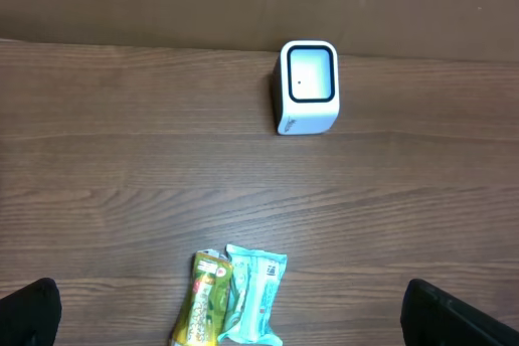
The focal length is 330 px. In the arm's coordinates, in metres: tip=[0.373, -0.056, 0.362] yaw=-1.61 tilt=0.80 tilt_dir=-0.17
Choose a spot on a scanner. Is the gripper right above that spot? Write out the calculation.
Scanner: at (307, 88)
Going straight down, the gripper lands at: (188, 294)
Gap right in the picture ≈ 0.159 m
Gap up in the picture ≈ 0.290 m
Picture right, in the arm's axes = (cos(yaw), sin(yaw)) = (cos(-1.61), sin(-1.61)) = (-0.039, -0.999)
Picture up, in the arm's axes = (-sin(yaw), cos(yaw)) = (0.999, -0.039)
Move = gap right * picture right + gap up * picture up = 0.159 * (-0.039, -0.999) + 0.290 * (0.999, -0.039) = (0.284, -0.170) m
New position = tip + move = (0.373, -0.056) + (0.284, -0.170) = (0.657, -0.226) m
Length of the move = sqrt(0.284^2 + (-0.170)^2) = 0.331 m
Lined up (within 0.02 m)? 0.331 >= 0.02, so no
